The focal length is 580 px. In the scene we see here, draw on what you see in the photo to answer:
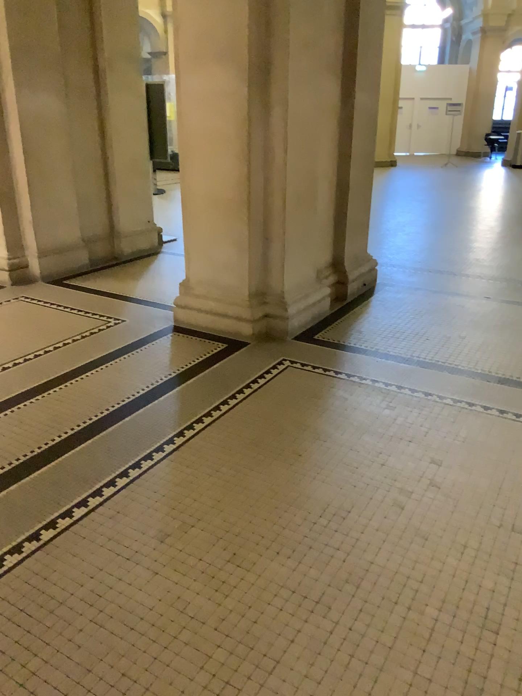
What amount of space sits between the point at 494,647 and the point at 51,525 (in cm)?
161

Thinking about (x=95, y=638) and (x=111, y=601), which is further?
(x=111, y=601)

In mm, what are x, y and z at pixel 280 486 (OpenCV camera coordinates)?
(87, 629, 2484)

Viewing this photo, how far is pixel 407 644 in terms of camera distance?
1738mm

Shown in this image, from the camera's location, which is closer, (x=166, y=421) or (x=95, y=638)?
(x=95, y=638)

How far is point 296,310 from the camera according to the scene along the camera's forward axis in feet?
14.1

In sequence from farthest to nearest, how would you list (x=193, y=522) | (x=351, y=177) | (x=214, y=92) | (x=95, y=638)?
(x=351, y=177) > (x=214, y=92) > (x=193, y=522) > (x=95, y=638)

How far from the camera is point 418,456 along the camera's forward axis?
8.84 feet

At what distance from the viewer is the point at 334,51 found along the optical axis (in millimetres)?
4012

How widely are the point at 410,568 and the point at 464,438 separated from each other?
3.28 ft

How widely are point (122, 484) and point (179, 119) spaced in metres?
2.55

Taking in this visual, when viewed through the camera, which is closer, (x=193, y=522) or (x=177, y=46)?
(x=193, y=522)

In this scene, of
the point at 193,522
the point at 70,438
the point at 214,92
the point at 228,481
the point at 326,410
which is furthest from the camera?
the point at 214,92

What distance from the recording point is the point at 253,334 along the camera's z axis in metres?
4.09

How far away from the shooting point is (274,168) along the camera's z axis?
3881 mm

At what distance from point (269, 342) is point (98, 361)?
3.79ft

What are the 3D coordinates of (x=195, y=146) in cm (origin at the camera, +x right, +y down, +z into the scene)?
(-44, -132, 392)

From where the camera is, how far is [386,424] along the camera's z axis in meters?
2.98

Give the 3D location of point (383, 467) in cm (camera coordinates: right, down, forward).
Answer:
(56, 58, 262)

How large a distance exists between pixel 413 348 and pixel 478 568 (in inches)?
81.4

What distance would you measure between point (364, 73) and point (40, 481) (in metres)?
3.85

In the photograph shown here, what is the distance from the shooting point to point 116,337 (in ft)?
13.4

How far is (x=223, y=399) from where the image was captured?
3.22 metres
